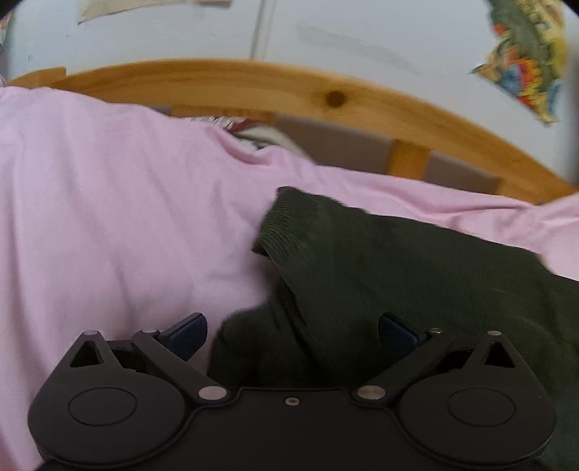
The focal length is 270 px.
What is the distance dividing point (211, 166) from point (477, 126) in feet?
1.10

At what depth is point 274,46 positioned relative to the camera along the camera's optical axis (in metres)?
0.28

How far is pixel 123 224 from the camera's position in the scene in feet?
0.50

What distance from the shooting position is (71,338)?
0.10 metres

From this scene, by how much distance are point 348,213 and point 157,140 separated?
0.542 feet

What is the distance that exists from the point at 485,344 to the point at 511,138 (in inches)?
18.45

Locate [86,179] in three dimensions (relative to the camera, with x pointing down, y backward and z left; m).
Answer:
(-0.048, -0.141, 0.143)

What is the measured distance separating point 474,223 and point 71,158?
1.364 ft

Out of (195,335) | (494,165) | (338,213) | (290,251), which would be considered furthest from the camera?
(494,165)

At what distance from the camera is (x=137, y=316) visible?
0.465 feet

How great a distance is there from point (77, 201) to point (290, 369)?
0.17m

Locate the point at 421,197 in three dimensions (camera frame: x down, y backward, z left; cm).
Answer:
(-6.1, -29.1, -15.1)

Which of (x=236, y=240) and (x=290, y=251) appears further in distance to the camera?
(x=236, y=240)

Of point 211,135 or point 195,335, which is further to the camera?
point 211,135

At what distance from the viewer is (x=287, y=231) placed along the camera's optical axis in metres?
0.17

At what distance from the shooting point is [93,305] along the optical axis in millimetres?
123

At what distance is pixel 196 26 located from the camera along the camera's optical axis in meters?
0.25

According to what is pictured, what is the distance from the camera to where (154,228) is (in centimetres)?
16.8

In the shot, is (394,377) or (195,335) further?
(195,335)

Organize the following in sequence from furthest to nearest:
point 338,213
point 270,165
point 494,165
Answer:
point 494,165, point 270,165, point 338,213

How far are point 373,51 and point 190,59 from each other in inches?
9.14

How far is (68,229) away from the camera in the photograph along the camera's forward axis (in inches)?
4.89

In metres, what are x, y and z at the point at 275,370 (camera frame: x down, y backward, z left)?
(0.069, -0.144, 0.010)
